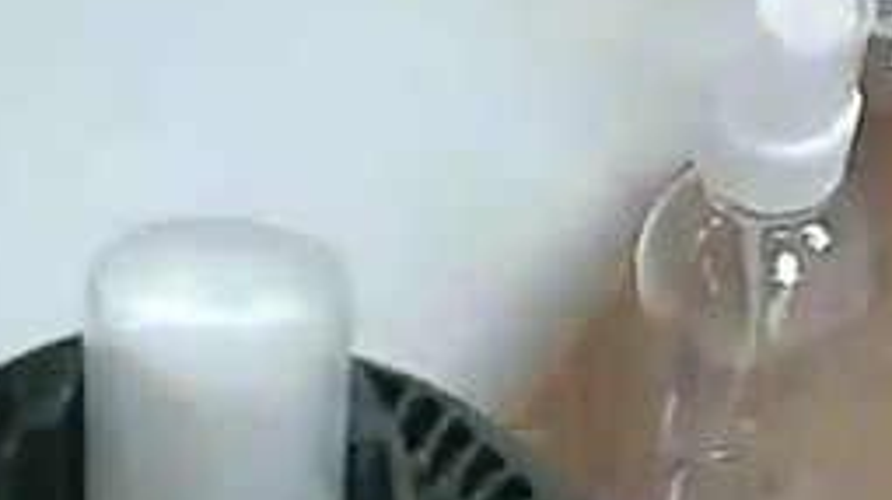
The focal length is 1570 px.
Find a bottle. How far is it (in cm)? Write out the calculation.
Position in the image: (753, 263)
Opposite edges: (638, 281), (872, 276)
Apparent size = sqrt((872 - 638)^2 + (281 - 276)^2) = 234 px
Physical size ≈ 3.7 cm
Depth = focal length * physical size / apparent size = 1570 * 3.7 / 234 = 24.8 cm
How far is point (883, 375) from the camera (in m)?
0.346
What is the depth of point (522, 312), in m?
0.377
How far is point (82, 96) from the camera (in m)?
0.462
